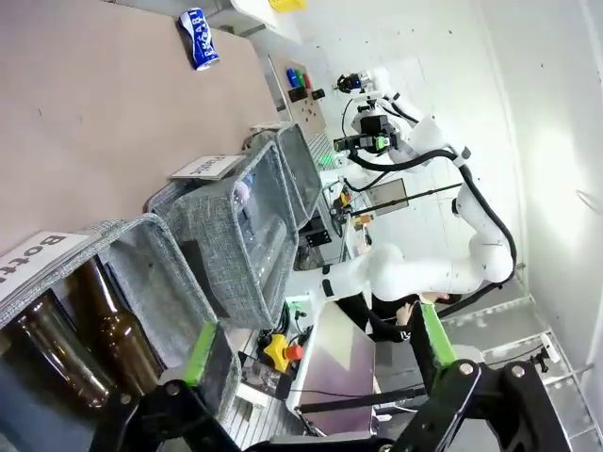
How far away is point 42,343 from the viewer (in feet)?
0.628

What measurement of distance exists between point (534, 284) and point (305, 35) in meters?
3.747

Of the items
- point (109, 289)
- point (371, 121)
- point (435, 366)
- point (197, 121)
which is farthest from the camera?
point (371, 121)

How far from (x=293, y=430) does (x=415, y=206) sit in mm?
3264

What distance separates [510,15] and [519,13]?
16.1 centimetres

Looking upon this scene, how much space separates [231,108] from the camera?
0.735m

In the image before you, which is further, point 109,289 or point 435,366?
point 109,289

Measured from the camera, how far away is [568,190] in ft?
7.055

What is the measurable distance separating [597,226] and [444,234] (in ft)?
6.779

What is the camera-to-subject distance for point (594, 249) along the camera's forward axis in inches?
75.34

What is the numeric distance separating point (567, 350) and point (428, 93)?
9.921 feet

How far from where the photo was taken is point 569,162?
6.580 feet

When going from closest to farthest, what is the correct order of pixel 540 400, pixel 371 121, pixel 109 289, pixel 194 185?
pixel 540 400, pixel 109 289, pixel 194 185, pixel 371 121

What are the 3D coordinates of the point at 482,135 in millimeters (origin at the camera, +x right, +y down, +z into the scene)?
(1821, -967, 3014)

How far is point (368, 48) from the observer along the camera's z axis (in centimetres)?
288.8

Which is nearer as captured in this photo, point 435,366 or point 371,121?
point 435,366

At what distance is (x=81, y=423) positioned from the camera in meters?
0.231

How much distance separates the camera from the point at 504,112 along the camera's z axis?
9.302 ft

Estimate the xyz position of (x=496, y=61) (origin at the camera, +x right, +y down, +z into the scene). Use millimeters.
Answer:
(1861, -1625, 2617)

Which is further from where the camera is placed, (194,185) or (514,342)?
(514,342)

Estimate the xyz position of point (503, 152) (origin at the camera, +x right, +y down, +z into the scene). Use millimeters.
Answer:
(2075, -814, 3027)

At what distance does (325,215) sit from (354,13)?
2.121 m

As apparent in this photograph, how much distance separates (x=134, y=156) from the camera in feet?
1.327
